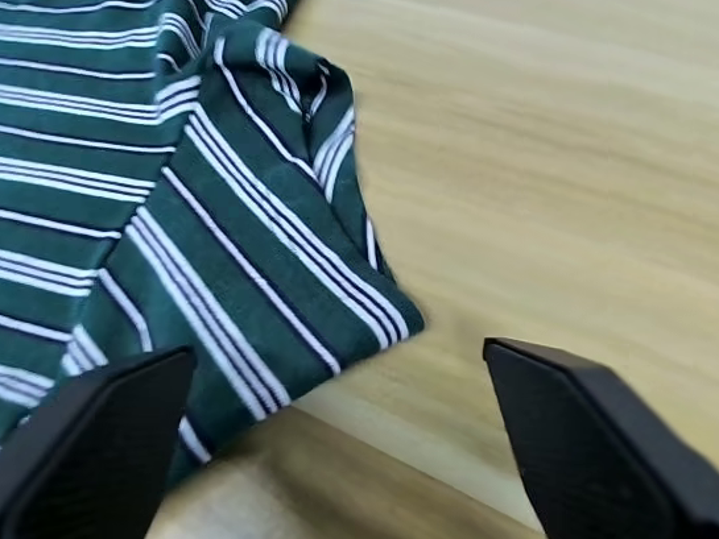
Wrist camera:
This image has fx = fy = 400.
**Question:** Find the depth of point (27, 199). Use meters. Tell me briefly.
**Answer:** Roughly 0.137 meters from the viewpoint.

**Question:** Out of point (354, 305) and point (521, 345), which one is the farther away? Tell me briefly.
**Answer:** Point (354, 305) is more distant.

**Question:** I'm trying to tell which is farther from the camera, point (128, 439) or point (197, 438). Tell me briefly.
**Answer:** It's point (197, 438).

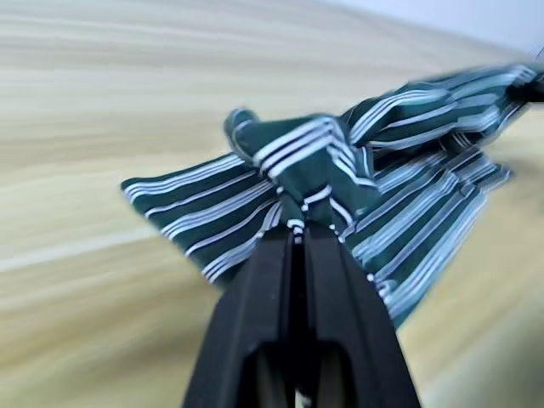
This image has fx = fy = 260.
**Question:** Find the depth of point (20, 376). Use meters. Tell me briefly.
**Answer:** Roughly 0.103 meters from the viewpoint.

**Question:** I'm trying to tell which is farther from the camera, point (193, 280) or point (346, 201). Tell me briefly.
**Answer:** It's point (193, 280).

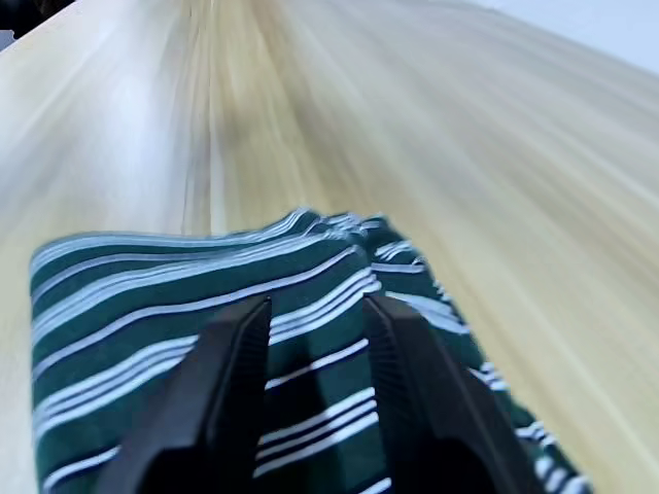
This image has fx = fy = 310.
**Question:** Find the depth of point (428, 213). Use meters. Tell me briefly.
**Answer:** Roughly 0.209 meters from the viewpoint.

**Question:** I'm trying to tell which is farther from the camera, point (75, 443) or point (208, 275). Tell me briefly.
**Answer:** It's point (208, 275).

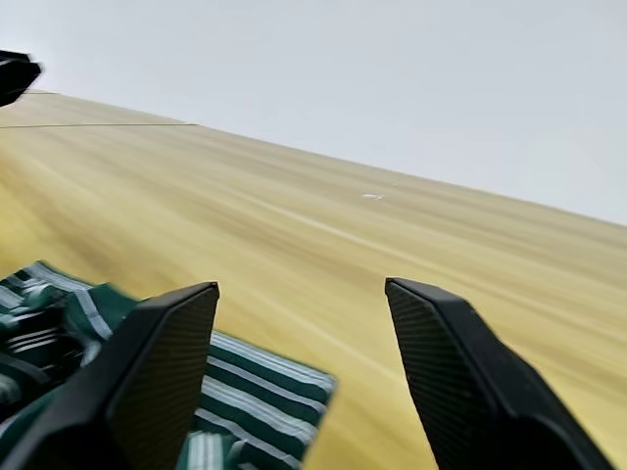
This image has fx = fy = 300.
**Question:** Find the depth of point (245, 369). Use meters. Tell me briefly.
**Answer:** Roughly 0.181 meters from the viewpoint.

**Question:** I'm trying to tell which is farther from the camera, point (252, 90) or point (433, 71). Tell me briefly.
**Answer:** It's point (252, 90).

